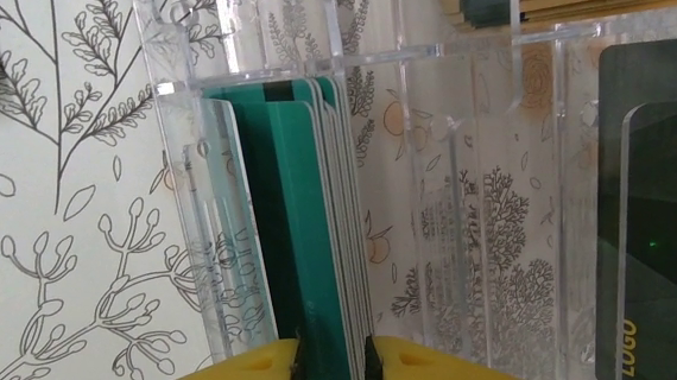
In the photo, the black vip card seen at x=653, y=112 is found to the right of the gripper.
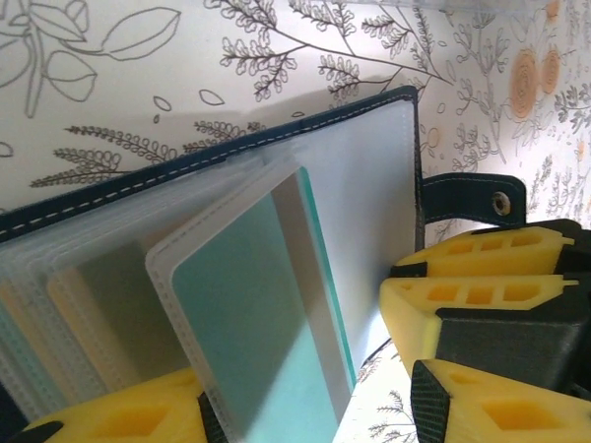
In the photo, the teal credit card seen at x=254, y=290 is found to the left of the gripper.
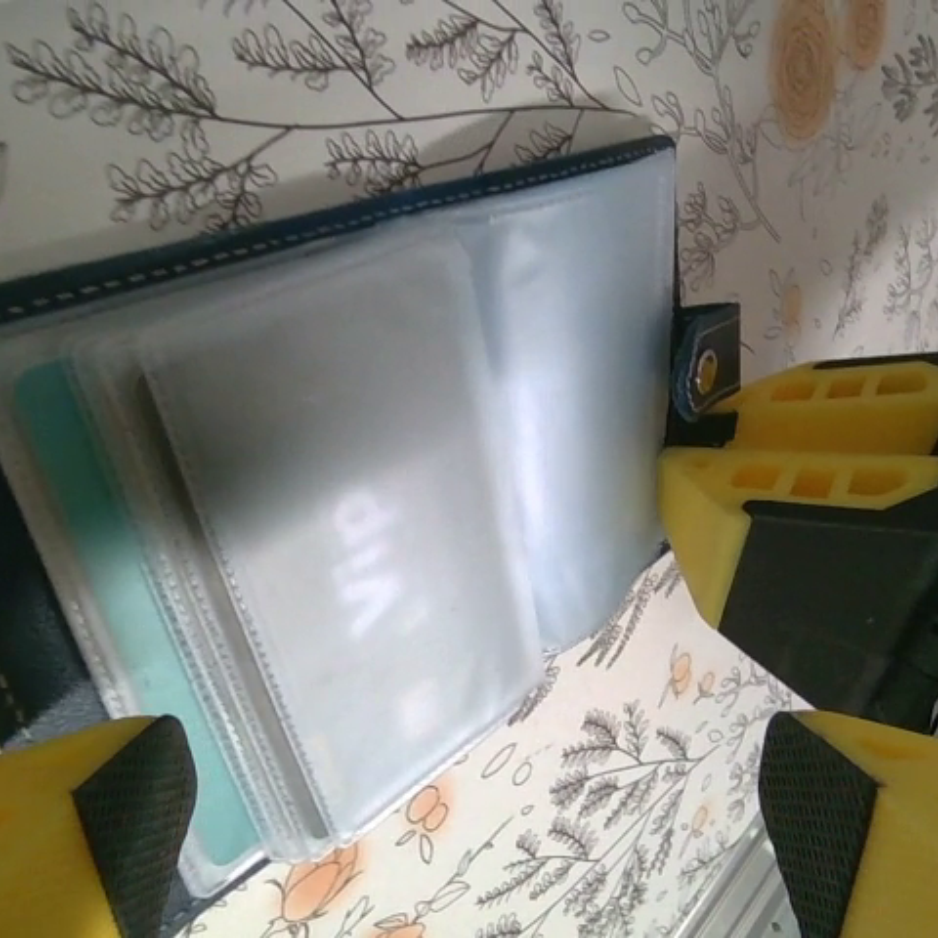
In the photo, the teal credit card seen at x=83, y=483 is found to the left of the gripper.
